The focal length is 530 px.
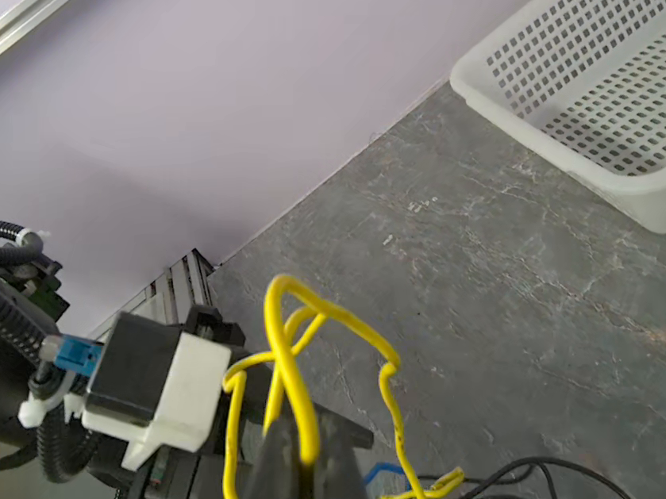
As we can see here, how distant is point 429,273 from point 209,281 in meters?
0.328

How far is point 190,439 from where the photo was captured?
22.8 centimetres

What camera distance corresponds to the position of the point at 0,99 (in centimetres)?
59.9

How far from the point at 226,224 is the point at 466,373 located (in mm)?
443

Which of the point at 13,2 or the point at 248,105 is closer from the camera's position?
the point at 13,2

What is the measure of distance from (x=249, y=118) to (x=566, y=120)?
1.307 feet

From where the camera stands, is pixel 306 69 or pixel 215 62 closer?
pixel 215 62

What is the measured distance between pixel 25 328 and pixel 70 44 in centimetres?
47.5

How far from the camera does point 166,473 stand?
0.258 metres

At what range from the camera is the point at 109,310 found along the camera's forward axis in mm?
816

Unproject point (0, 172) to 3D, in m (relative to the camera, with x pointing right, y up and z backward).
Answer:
(-0.422, 0.092, -0.647)

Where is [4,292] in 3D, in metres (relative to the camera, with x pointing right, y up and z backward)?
(-0.150, -0.017, -0.242)

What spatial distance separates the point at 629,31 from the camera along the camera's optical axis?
574 mm

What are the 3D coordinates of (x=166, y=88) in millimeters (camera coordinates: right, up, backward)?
(-217, 198, -661)

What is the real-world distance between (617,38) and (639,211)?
9.79 inches

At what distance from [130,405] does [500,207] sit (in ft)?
1.440

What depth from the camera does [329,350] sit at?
0.570m

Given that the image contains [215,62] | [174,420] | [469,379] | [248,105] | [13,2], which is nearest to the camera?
[174,420]

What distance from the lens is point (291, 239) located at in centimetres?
70.7

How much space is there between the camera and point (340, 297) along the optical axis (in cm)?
60.6

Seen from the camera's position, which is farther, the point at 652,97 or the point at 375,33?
the point at 375,33

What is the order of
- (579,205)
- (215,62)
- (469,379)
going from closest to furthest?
1. (469,379)
2. (579,205)
3. (215,62)

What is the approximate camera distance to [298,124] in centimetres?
75.8
